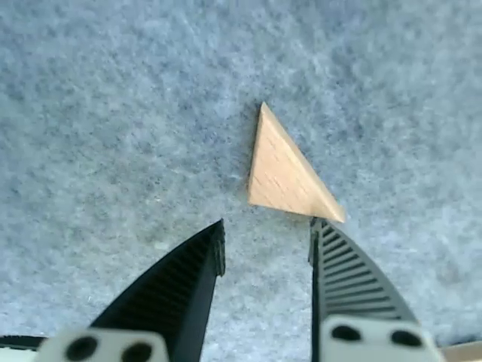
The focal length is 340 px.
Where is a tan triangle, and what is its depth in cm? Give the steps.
Location: (285, 182)
Opposite edges: (249, 201), (306, 160)
Apparent size = √((306 − 249)² + (201 − 160)²) = 70 px
Actual size ≈ 2.5 cm
Distance from the camera = focal length × actual size / apparent size = 340 × 2.5 / 70 = 12.1 cm
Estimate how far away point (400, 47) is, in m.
0.095
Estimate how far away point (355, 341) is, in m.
0.073
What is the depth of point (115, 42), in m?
0.104
